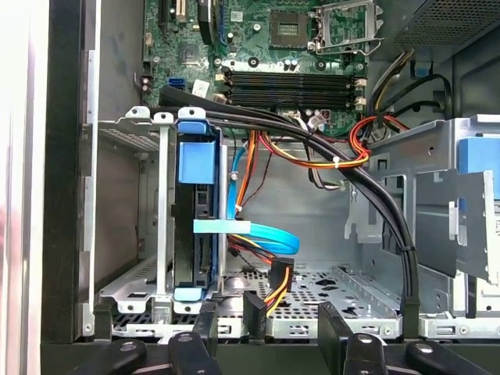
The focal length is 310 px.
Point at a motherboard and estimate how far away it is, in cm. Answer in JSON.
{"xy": [259, 62], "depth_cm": 33.8}
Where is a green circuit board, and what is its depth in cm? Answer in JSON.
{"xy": [176, 52], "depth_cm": 33.5}
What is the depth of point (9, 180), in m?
0.34
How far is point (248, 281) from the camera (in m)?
0.29
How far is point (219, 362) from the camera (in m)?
0.18
